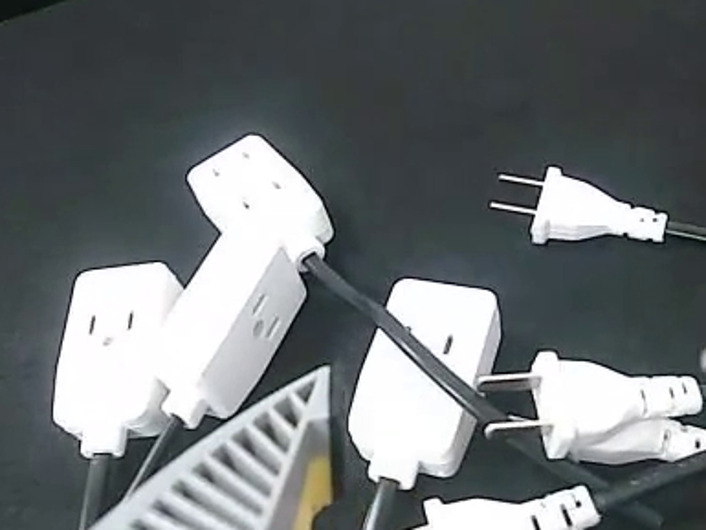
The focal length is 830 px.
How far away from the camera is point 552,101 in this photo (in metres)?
0.303

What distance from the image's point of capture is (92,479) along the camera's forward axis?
9.31 inches

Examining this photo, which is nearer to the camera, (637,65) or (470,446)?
(470,446)

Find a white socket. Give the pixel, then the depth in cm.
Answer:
(417, 378), 21.9 cm

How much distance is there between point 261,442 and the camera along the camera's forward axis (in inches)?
4.16

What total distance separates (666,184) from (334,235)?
0.111 metres

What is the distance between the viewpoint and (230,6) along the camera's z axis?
381 millimetres

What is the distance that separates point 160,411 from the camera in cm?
23.7

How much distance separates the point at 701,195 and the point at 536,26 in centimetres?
10.8

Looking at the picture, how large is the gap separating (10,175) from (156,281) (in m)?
0.120

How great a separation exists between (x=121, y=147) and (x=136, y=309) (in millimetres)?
107

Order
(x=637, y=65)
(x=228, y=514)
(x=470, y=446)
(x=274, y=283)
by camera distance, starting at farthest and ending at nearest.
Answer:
(x=637, y=65)
(x=274, y=283)
(x=470, y=446)
(x=228, y=514)

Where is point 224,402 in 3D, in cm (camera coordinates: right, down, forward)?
(-3.6, 3.8, 23.5)

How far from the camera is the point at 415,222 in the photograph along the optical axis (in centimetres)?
27.9

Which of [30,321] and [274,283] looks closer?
[274,283]

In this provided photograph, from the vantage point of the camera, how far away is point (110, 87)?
1.182ft

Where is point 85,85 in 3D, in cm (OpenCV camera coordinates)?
(-11.6, -7.8, 36.5)

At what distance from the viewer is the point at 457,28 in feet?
1.119
